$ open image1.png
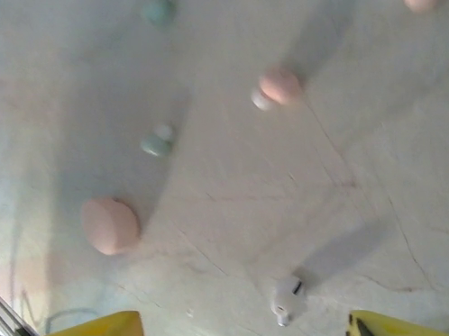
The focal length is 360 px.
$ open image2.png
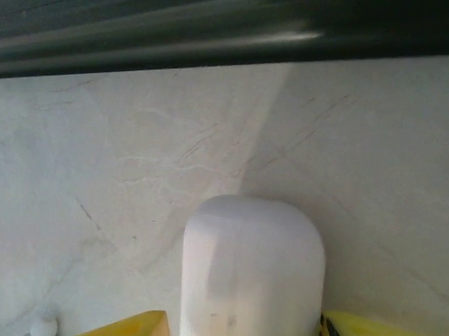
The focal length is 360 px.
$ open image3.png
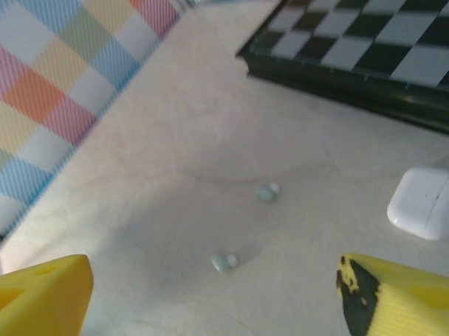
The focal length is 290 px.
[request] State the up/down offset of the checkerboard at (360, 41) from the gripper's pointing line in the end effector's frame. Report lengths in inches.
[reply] Up 2.0 in.
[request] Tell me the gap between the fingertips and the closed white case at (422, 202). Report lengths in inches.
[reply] 8.4 in.
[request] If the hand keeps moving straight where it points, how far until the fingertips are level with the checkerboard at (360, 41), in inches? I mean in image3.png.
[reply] 10.7 in.
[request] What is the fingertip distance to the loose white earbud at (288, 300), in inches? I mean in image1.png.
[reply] 4.6 in.
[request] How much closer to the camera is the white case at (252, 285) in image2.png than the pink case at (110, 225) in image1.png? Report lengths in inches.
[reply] 7.5 in.
